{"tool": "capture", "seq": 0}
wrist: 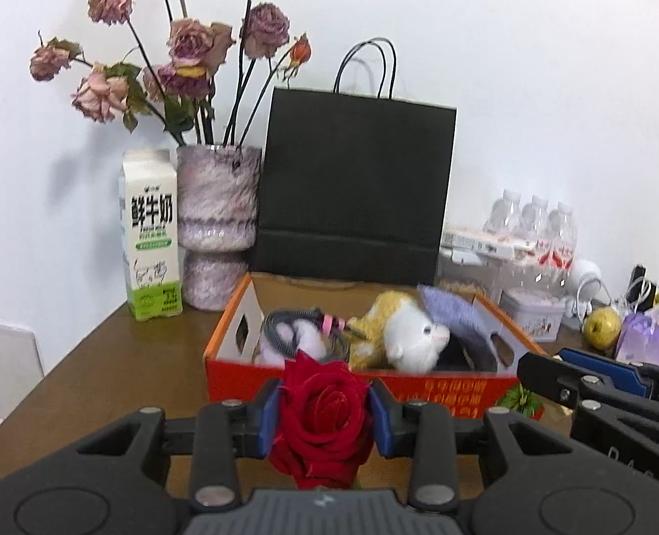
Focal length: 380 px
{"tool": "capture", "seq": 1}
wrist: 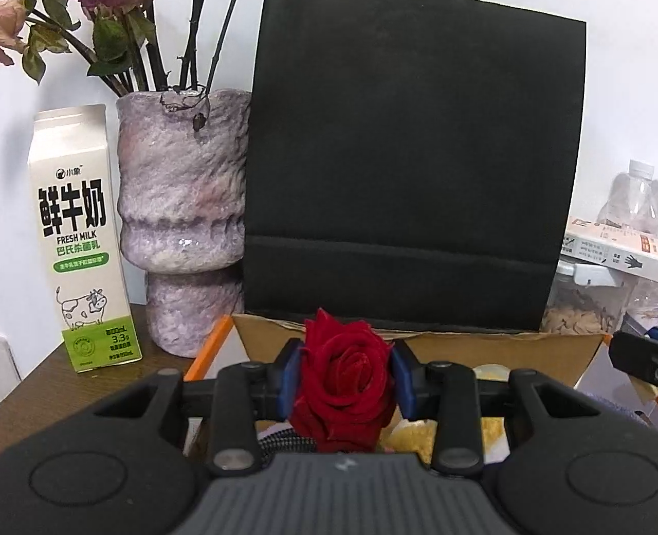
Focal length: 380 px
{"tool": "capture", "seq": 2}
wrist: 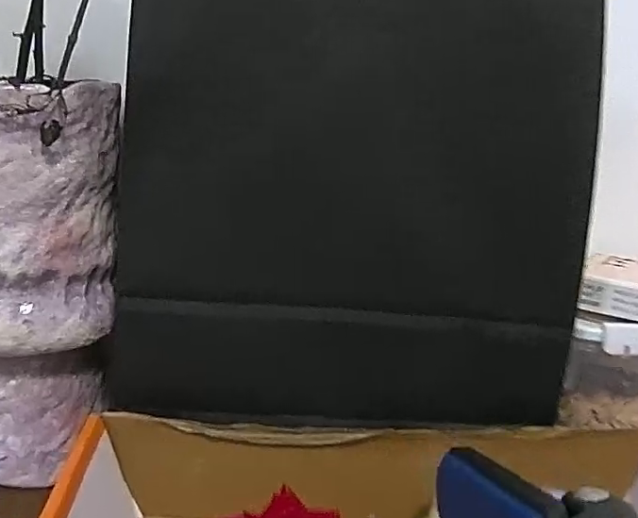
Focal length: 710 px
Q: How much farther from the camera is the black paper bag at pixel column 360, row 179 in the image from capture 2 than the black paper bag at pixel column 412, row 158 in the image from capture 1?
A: 3.8 inches.
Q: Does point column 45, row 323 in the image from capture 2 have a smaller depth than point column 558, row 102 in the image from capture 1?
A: No.
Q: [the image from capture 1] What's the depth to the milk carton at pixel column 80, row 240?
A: About 10.5 inches.
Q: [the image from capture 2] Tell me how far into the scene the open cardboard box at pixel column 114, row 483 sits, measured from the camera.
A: About 13.1 inches.
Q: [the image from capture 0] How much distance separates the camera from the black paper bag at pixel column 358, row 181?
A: About 19.4 inches.
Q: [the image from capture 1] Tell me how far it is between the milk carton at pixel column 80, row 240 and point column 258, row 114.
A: About 7.0 inches.
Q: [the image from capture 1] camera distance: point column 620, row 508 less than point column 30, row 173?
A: Yes.
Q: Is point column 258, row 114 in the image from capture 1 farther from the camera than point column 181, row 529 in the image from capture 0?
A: Yes.
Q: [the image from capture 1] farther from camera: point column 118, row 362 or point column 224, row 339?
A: Point column 118, row 362.
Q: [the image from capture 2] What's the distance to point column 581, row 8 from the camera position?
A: About 13.2 inches.
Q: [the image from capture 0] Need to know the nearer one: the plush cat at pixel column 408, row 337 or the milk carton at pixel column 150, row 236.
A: The plush cat.
